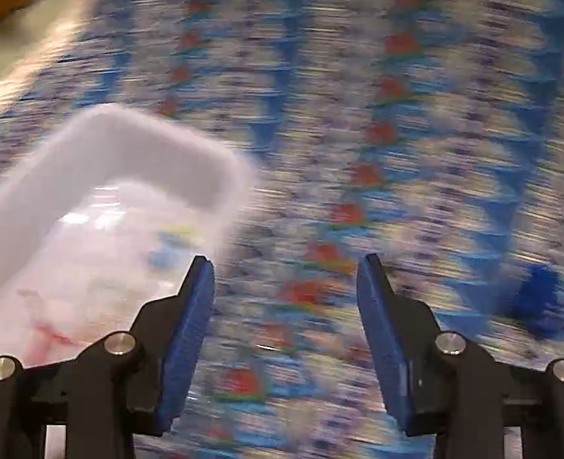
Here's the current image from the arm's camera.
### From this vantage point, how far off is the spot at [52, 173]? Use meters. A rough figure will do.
around 0.33m

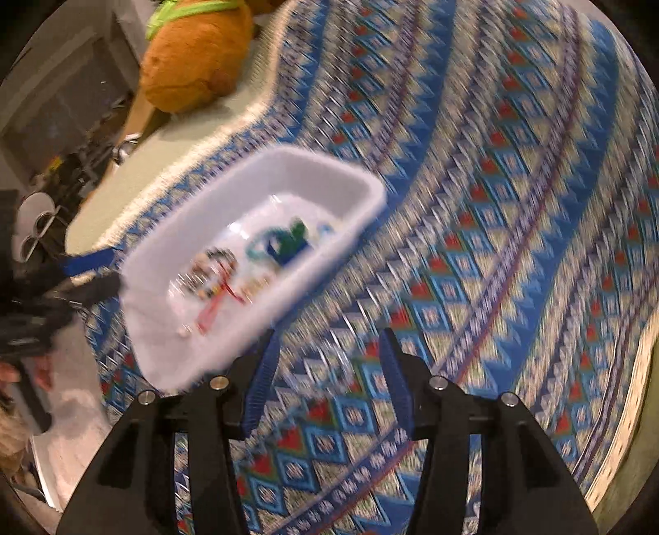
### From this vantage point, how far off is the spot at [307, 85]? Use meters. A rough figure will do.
around 0.33m

